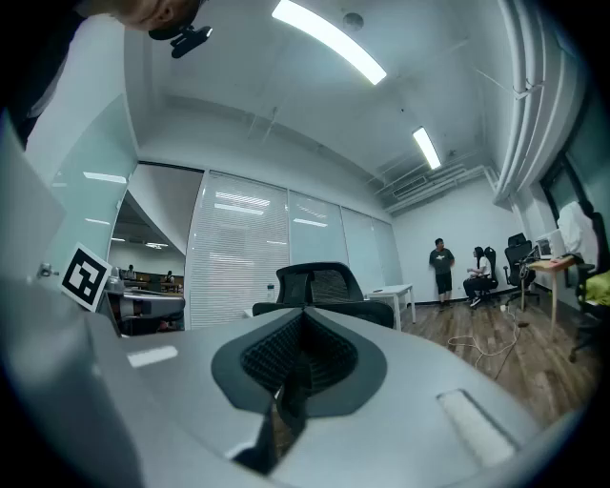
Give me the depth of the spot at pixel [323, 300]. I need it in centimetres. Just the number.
45.8
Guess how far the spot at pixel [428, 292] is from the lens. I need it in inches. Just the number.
109.6
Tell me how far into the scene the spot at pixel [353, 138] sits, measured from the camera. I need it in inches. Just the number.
86.3
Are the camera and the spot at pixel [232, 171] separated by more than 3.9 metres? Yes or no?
no
